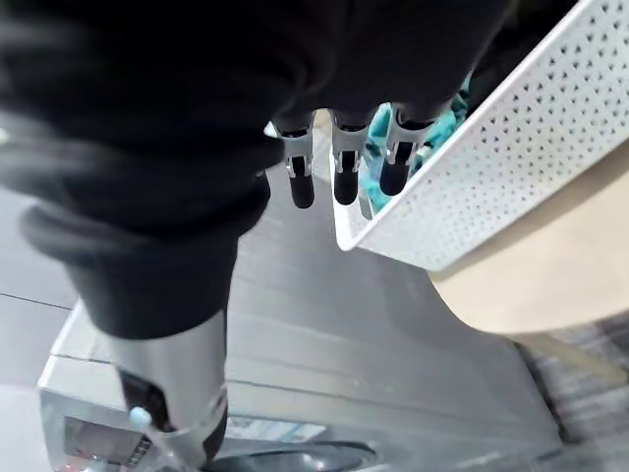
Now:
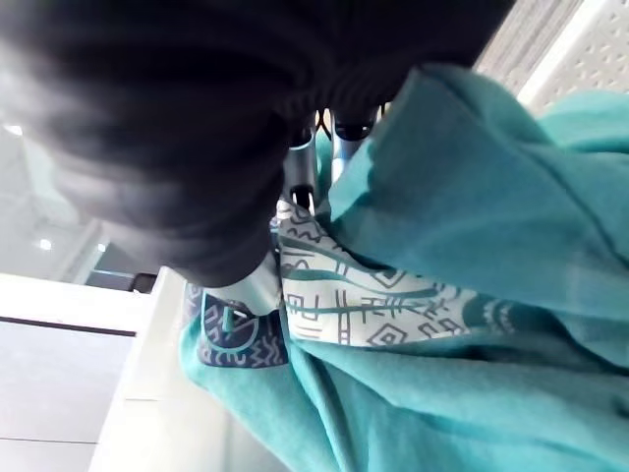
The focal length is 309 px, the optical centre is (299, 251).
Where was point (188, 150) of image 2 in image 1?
on the gripper
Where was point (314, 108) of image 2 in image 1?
on the gripper
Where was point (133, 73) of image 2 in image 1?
on the gripper
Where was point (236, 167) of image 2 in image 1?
on the gripper
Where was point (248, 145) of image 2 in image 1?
on the gripper
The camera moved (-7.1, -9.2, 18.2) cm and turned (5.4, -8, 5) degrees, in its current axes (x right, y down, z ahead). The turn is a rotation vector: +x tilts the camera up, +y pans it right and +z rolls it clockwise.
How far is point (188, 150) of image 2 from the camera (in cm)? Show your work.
Match in image 1: it moves with the camera, so can't triangulate
Estimated depth ≈ 5.5 cm
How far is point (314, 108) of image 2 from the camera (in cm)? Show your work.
Match in image 1: it moves with the camera, so can't triangulate
Estimated depth ≈ 7.3 cm
